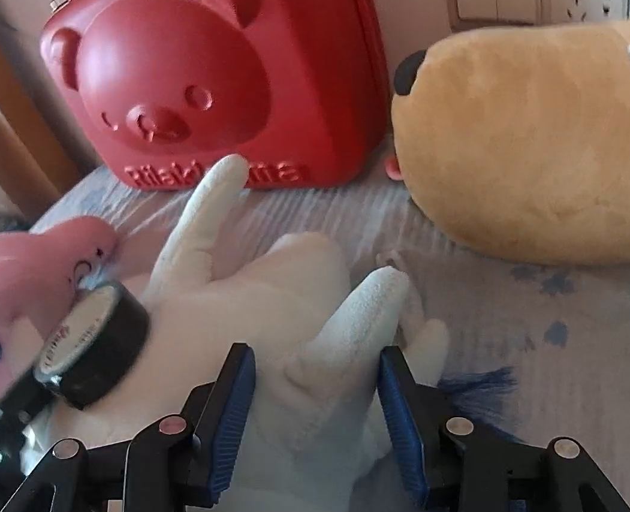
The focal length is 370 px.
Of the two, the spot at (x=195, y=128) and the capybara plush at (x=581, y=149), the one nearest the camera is the capybara plush at (x=581, y=149).
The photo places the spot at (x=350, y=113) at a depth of 25 cm.
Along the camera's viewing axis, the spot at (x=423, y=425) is 8 cm out.
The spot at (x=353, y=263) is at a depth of 25 cm.
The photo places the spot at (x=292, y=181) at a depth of 30 cm.
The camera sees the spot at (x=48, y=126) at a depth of 49 cm.
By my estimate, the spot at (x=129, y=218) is 37 cm from the camera.
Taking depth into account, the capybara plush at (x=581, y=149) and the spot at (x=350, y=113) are 16 cm apart.
